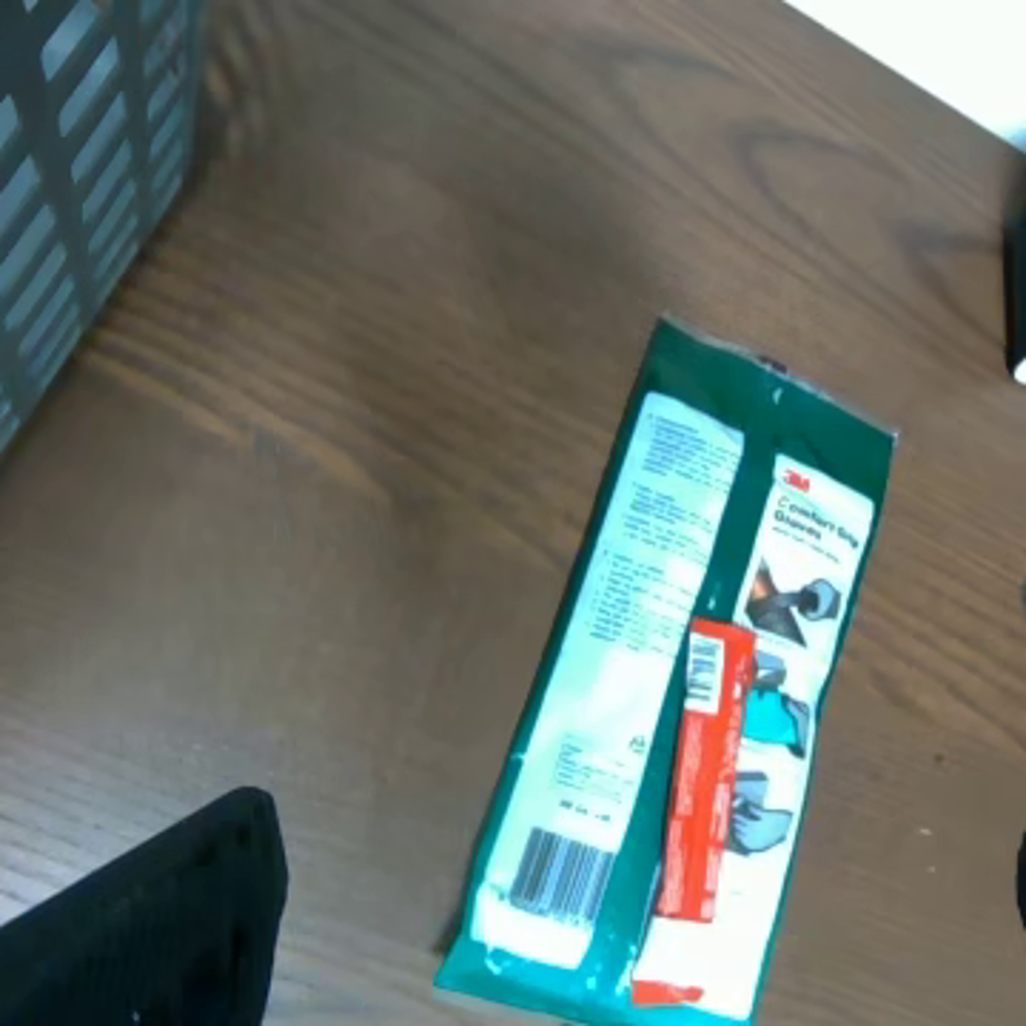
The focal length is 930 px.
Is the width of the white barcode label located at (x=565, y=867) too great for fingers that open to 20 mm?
yes
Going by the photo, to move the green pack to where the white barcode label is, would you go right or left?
left
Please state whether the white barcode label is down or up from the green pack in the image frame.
down
